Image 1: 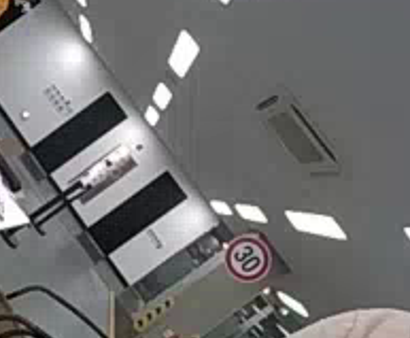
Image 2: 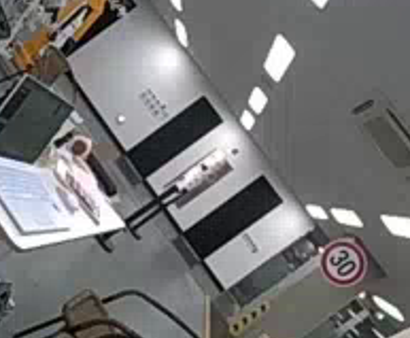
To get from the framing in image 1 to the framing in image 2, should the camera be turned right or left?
left
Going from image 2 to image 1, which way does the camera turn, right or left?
right
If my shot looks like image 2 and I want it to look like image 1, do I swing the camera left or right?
right
